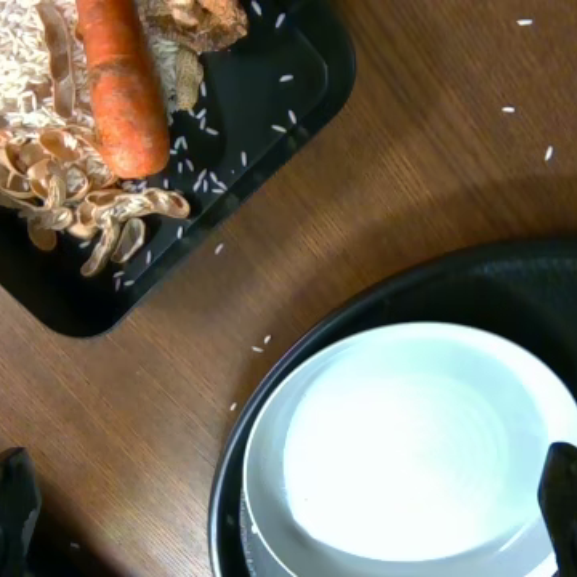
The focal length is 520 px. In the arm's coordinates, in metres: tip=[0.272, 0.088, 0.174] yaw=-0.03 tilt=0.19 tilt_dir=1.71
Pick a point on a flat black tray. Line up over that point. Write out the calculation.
Flat black tray: at (292, 80)
Spot straight below the gripper: (304, 262)
Offset right in the picture ≈ -0.007 m
Offset up in the picture ≈ 0.089 m
Picture right, in the arm's axes = (cos(yaw), sin(yaw)) = (cos(-0.03), sin(-0.03)) = (1.000, -0.030)
Picture up, in the arm's axes = (-sin(yaw), cos(yaw)) = (0.030, 1.000)
Move = offset right * picture right + offset up * picture up = -0.007 * (1.000, -0.030) + 0.089 * (0.030, 1.000) = (-0.004, 0.089) m
New position = tip + move = (0.272, 0.088) + (-0.004, 0.089) = (0.268, 0.177) m
Distance to move = sqrt((-0.004)^2 + 0.089^2) = 0.089 m
Lined up already (within 0.02 m)? 0.089 >= 0.02, so no
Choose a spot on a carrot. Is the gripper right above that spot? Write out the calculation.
Carrot: at (121, 80)
Spot straight below the gripper: (304, 262)
Offset right in the picture ≈ -0.078 m
Offset up in the picture ≈ 0.084 m
Picture right, in the arm's axes = (cos(yaw), sin(yaw)) = (cos(-0.03), sin(-0.03)) = (1.000, -0.030)
Picture up, in the arm's axes = (-sin(yaw), cos(yaw)) = (0.030, 1.000)
Move = offset right * picture right + offset up * picture up = -0.078 * (1.000, -0.030) + 0.084 * (0.030, 1.000) = (-0.075, 0.086) m
New position = tip + move = (0.272, 0.088) + (-0.075, 0.086) = (0.197, 0.174) m
Distance to move = sqrt((-0.075)^2 + 0.086^2) = 0.114 m
Lined up (within 0.02 m)? 0.114 >= 0.02, so no
